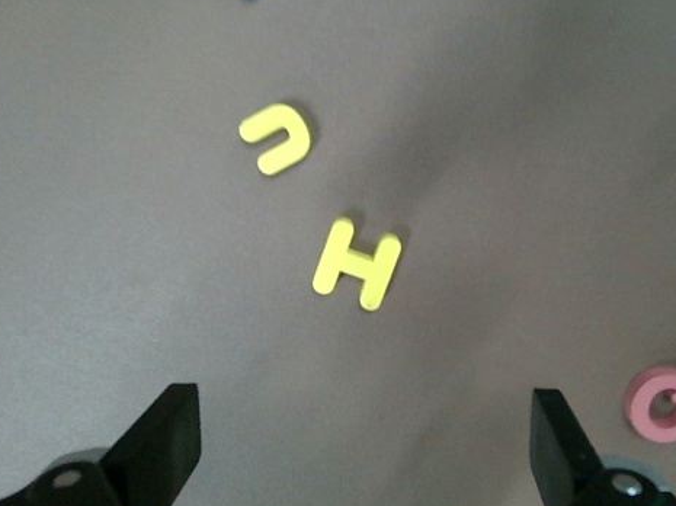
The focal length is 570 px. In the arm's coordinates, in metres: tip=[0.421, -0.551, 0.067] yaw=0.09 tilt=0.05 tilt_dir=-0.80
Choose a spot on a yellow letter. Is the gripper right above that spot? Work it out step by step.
Yellow letter: at (375, 268)
Where the gripper would land: (371, 325)
Gap right in the image ≈ 0.003 m
Gap up in the image ≈ 0.027 m
Image right, in the arm's axes = (cos(yaw), sin(yaw)) = (cos(0.09), sin(0.09)) = (0.996, 0.090)
Image up, in the arm's axes = (-sin(yaw), cos(yaw)) = (-0.090, 0.996)
Move = gap right * image right + gap up * image up = 0.003 * (0.996, 0.090) + 0.027 * (-0.090, 0.996) = (0.001, 0.027) m
Goal = tip + move = (0.421, -0.551) + (0.001, 0.027) = (0.422, -0.524) m
Distance to move = sqrt(0.001^2 + 0.027^2) = 0.027 m
Lined up (within 0.02 m)? 0.027 >= 0.02, so no
